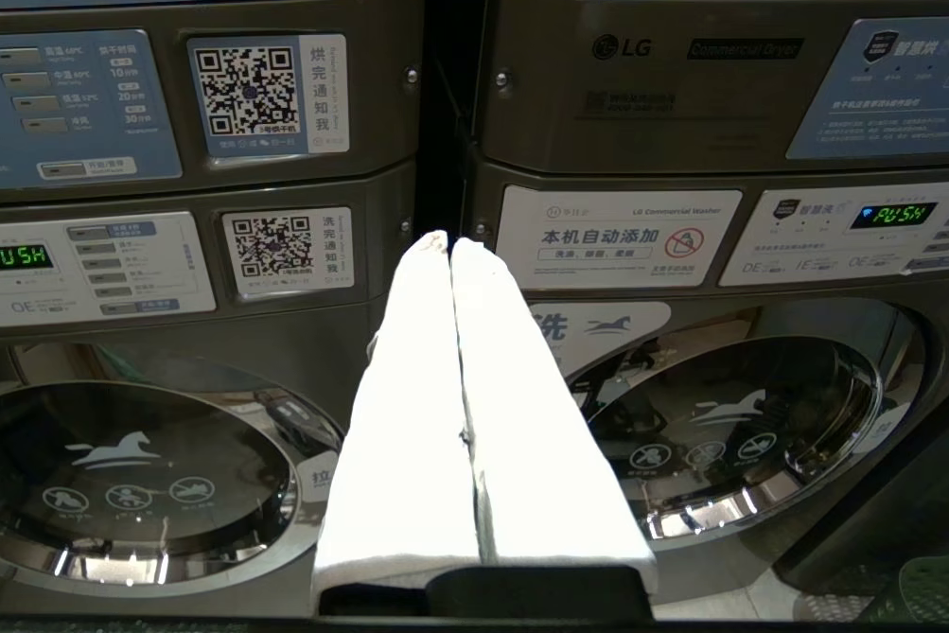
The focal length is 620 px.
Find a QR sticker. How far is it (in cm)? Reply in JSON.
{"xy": [246, 73], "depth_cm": 40.7}
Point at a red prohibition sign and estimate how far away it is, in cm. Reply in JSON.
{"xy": [683, 243], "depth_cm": 54.0}
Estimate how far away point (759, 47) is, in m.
0.416
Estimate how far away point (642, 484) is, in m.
0.863
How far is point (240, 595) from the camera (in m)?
0.979
